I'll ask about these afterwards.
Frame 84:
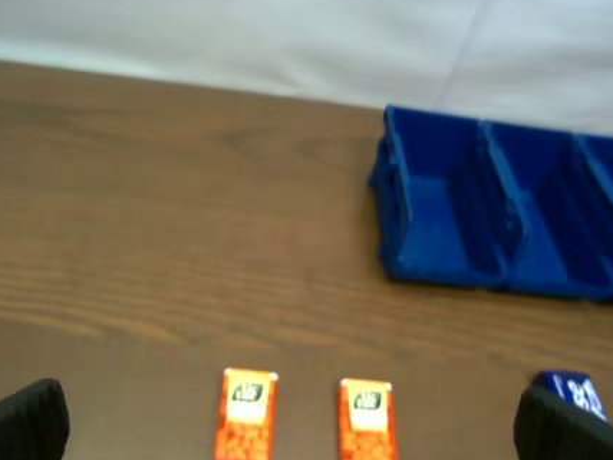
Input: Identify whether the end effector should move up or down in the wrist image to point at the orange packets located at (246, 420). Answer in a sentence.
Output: In the wrist camera image, pointing straight at the orange packets located at (246, 420) requires the gripper to move down.
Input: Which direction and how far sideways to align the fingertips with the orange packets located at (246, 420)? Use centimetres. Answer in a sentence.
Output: Laterally, the orange packets located at (246, 420) lies away from the gripper tips by 3.4 centimetres to the left.
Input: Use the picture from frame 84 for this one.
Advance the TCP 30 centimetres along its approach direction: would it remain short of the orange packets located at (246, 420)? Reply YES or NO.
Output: NO
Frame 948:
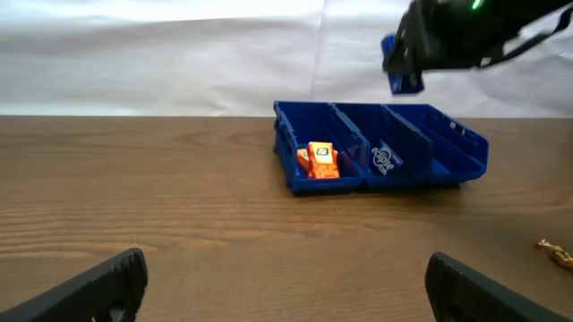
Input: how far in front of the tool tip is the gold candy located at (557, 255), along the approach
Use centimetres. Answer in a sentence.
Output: The approach depth from the fingertips to the gold candy located at (557, 255) is about 20.3 centimetres.
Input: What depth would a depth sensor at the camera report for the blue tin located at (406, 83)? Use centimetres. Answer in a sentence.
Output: Relative to the camera, the blue tin located at (406, 83) sits at a depth of 33.6 centimetres.
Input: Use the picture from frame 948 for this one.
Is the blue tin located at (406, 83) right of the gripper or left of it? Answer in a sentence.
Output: Horizontally, the blue tin located at (406, 83) is offset from the gripper to the right.
